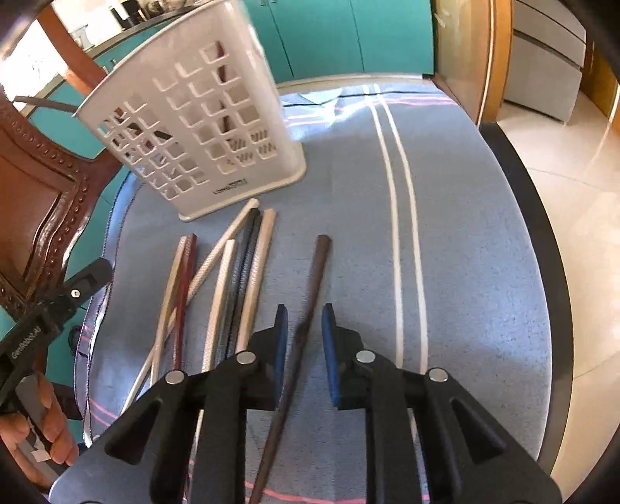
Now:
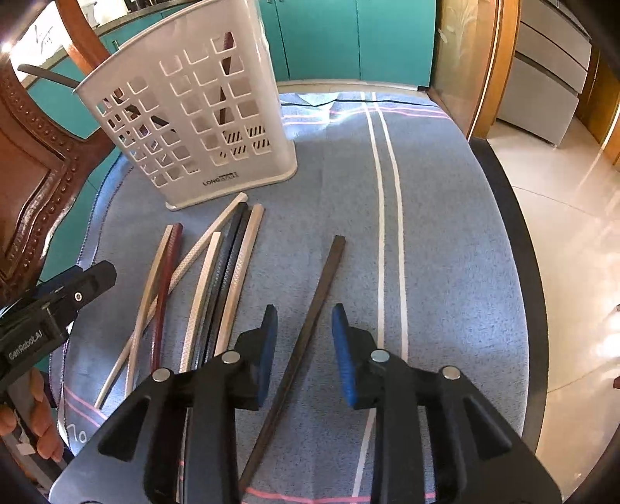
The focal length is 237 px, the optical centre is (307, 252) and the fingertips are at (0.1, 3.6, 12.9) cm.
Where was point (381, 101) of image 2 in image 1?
[384, 93]
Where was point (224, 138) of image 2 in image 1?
[229, 146]
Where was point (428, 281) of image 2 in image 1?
[445, 274]
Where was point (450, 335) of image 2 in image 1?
[470, 329]
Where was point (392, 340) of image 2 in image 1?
[411, 337]
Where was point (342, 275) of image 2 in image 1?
[358, 274]
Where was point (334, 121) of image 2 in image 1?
[339, 118]
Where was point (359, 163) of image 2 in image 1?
[367, 159]
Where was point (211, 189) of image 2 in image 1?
[222, 197]
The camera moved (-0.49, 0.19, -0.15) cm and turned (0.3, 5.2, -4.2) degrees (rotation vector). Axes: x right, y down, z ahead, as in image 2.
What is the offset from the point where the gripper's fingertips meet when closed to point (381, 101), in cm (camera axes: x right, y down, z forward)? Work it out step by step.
Same point in image 1: (384, 93)
Lens distortion: too large to triangulate
Depth ~ 21.7 cm
Right of the camera ~ 8.3 cm
Down from the camera ~ -16.9 cm
Offset = (right, down, depth) - fingertips = (8.3, -16.9, 21.7) - (0.1, 3.6, 12.9) = (8.2, -20.5, 8.8) cm
Between the fingers? no
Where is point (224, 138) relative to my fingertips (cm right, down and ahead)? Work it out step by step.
Same point in image 1: (229, 146)
Lens distortion: too large to triangulate
Depth ~ 14.8 cm
Right of the camera ~ -5.9 cm
Down from the camera ~ -8.1 cm
Offset = (right, down, depth) - fingertips = (-5.9, -8.1, 14.8) - (0.1, 3.6, 12.9) = (-6.0, -11.7, 1.9) cm
Between the fingers? no
